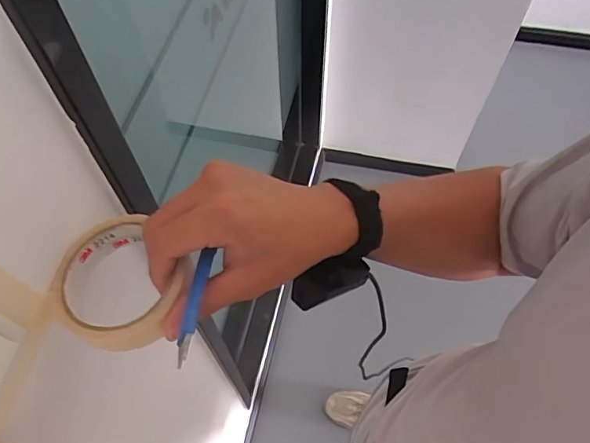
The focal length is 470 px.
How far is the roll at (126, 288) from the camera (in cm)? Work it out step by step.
Endpoints: (144, 217), (56, 315)
True size ≈ 9.0 cm
Size in pixels = √((144 - 56)² + (315 - 217)²) = 132 px
Depth = focal length · true size / size in pixels = 470 · 9.0 / 132 = 32.0 cm
